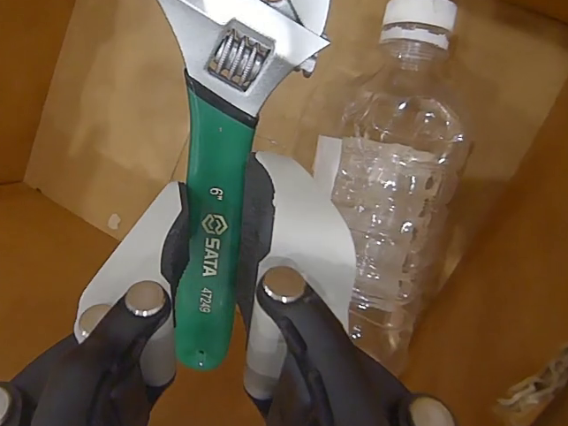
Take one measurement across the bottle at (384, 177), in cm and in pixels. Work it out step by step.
True span ~ 5.2 cm
Opposite edges: (337, 166), (453, 193)
Span in the image = sqrt((453 - 337)**2 + (193 - 166)**2) = 119 px
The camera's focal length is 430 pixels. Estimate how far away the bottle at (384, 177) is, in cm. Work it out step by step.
Distance = focal length * true span / span in the image = 430 * 5.2 / 119 = 18.8 cm
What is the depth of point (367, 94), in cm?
19.7
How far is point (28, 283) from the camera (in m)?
0.231
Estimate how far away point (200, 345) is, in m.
0.141
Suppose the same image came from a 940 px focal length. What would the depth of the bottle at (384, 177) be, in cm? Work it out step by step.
Distance = focal length * true span / span in the image = 940 * 5.2 / 119 = 41.1 cm
